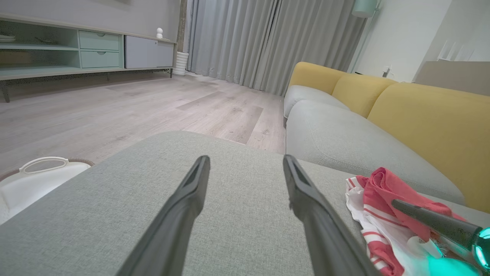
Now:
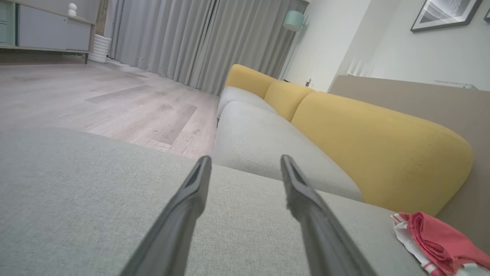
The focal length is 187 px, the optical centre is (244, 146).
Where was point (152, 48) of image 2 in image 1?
[221, 57]
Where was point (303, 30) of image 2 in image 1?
[376, 15]
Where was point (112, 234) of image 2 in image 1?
[257, 208]
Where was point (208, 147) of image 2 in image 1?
[278, 146]
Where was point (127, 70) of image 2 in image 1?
[201, 80]
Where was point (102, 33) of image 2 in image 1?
[182, 49]
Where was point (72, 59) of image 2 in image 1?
[161, 75]
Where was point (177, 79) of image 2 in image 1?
[242, 84]
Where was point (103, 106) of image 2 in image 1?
[189, 112]
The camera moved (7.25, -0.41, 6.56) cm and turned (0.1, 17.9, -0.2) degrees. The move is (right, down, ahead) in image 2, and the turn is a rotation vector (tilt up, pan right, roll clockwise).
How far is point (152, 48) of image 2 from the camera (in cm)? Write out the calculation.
Same point in image 1: (221, 57)
Lens distortion: small
With the camera's turn undone = (221, 57) rotated by (-0.1, -17.9, 0.2) degrees = (158, 49)
Shift in x = 158 − 152 = 6 px, too small to triangulate
Estimated depth ≈ 312.7 cm
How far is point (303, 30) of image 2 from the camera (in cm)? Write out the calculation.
Same point in image 1: (376, 15)
Lens distortion: too large to triangulate
Estimated depth ≈ 299.0 cm
